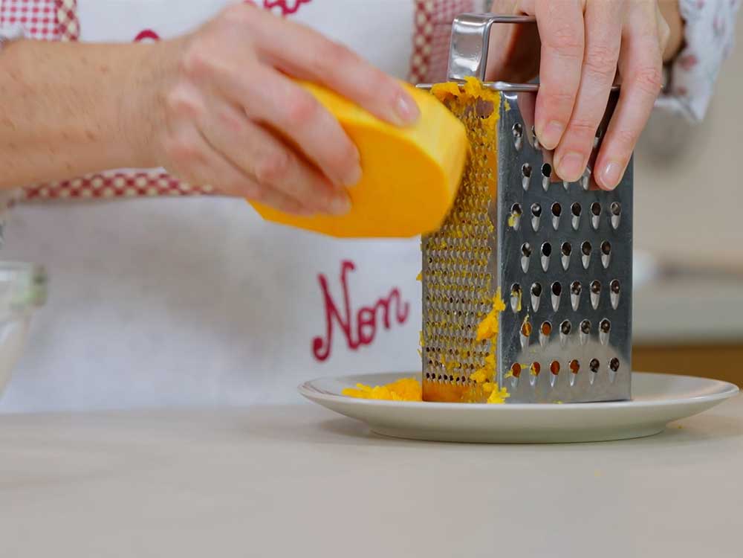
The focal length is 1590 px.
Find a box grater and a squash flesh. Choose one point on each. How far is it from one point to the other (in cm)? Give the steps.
Box grater: at (524, 258), depth ≈ 91.3 cm
Squash flesh: at (392, 171), depth ≈ 84.4 cm
Difference in the image plane ≈ 8.9 cm
Depth difference = 91.3 − 84.4 = 6.9 cm
Distance = √(difference in the image plane² + depth difference²) = √(8.9² + 6.9²) = 11.3 cm
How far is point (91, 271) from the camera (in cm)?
116.2
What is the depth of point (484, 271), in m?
0.914
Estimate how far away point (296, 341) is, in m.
1.198
